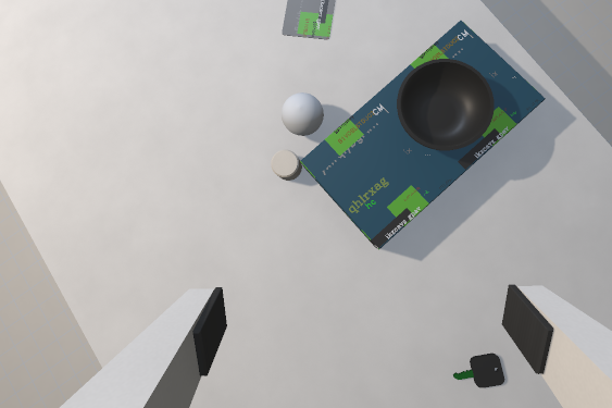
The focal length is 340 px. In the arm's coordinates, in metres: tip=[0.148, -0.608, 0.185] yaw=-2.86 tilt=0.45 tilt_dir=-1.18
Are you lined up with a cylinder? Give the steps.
Cylinder: at (286, 164)
Going straight down, the gripper lands at: (352, 251)
Gap right in the image ≈ -0.064 m
Gap up in the image ≈ 0.086 m
Image right, in the arm's axes = (cos(yaw), sin(yaw)) = (cos(-2.86), sin(-2.86)) = (-0.961, -0.278)
Image up, in the arm's axes = (-sin(yaw), cos(yaw)) = (0.278, -0.961)
Move = gap right · image right + gap up · image up = -0.064 · (-0.961, -0.278) + 0.086 · (0.278, -0.961) = (0.085, -0.065) m
Target = tip + move = (0.148, -0.608) + (0.085, -0.065) = (0.233, -0.673) m
Length of the move = √(0.085² + (-0.065)²) = 0.107 m
Lined up (within 0.02 m)? 0.107 ≥ 0.02, so no
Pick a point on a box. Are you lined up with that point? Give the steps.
Box: at (398, 165)
Going straight down, the gripper lands at: (352, 251)
Gap right in the image ≈ 0.043 m
Gap up in the image ≈ 0.079 m
Image right, in the arm's axes = (cos(yaw), sin(yaw)) = (cos(-2.86), sin(-2.86)) = (-0.961, -0.278)
Image up, in the arm's axes = (-sin(yaw), cos(yaw)) = (0.278, -0.961)
Move = gap right · image right + gap up · image up = 0.043 · (-0.961, -0.278) + 0.079 · (0.278, -0.961) = (-0.019, -0.088) m
Target = tip + move = (0.148, -0.608) + (-0.019, -0.088) = (0.129, -0.696) m
Length of the move = √((-0.019)² + (-0.088)²) = 0.090 m
Lined up (within 0.02 m)? 0.090 ≥ 0.02, so no
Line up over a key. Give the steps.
Key: at (484, 371)
Going straight down, the gripper lands at: (352, 251)
Gap right in the image ≈ 0.121 m
Gap up in the image ≈ -0.110 m
Image right, in the arm's axes = (cos(yaw), sin(yaw)) = (cos(-2.86), sin(-2.86)) = (-0.961, -0.278)
Image up, in the arm's axes = (-sin(yaw), cos(yaw)) = (0.278, -0.961)
Move = gap right · image right + gap up · image up = 0.121 · (-0.961, -0.278) + (-0.110) · (0.278, -0.961) = (-0.147, 0.072) m
Target = tip + move = (0.148, -0.608) + (-0.147, 0.072) = (0.001, -0.536) m
Length of the move = √((-0.147)² + 0.072²) = 0.164 m
Lined up before moving (within 0.02 m)? 0.164 ≥ 0.02, so no
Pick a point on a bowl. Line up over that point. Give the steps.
Bowl: at (445, 104)
Going straight down, the gripper lands at: (352, 251)
Gap right in the image ≈ 0.087 m
Gap up in the image ≈ 0.134 m
Image right, in the arm's axes = (cos(yaw), sin(yaw)) = (cos(-2.86), sin(-2.86)) = (-0.961, -0.278)
Image up, in the arm's axes = (-sin(yaw), cos(yaw)) = (0.278, -0.961)
Move = gap right · image right + gap up · image up = 0.087 · (-0.961, -0.278) + 0.134 · (0.278, -0.961) = (-0.046, -0.153) m
Target = tip + move = (0.148, -0.608) + (-0.046, -0.153) = (0.102, -0.761) m
Length of the move = √((-0.046)² + (-0.153)²) = 0.160 m
Lined up before moving (within 0.02 m)? 0.160 ≥ 0.02, so no
